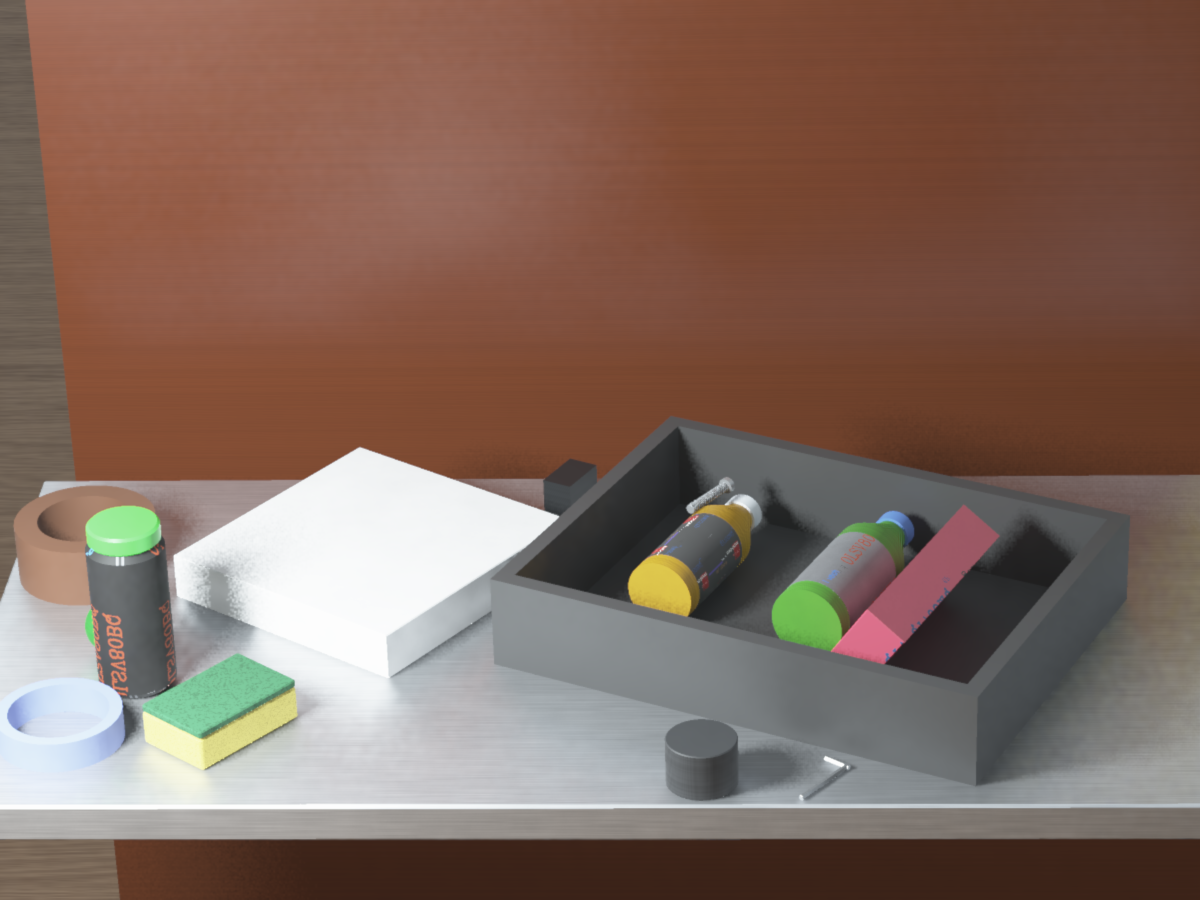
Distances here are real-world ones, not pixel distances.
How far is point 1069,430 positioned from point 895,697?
65.4cm

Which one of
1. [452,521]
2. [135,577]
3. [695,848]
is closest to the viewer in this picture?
[135,577]

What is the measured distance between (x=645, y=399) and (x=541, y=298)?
13.3cm

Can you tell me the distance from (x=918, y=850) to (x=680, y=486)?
0.593 m

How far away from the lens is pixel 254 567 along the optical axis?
295.6 centimetres

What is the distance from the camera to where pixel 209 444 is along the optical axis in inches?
131.93

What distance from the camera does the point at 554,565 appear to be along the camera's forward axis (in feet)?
9.571

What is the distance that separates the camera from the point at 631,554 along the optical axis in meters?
3.030

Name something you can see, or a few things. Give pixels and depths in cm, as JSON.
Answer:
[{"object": "jar", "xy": [130, 601], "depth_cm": 281.4}]

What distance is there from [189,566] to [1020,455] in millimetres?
784

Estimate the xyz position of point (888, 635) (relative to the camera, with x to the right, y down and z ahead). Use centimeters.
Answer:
(21.2, 13.6, 276.6)

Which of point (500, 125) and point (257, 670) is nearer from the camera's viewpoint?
point (257, 670)

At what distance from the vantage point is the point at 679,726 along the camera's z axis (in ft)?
8.958

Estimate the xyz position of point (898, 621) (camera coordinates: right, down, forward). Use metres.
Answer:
(0.220, 0.126, 2.775)

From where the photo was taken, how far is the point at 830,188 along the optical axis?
3.211 metres

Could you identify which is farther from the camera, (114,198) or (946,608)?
(114,198)

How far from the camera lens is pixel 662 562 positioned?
9.532ft

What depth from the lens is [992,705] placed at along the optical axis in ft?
8.906
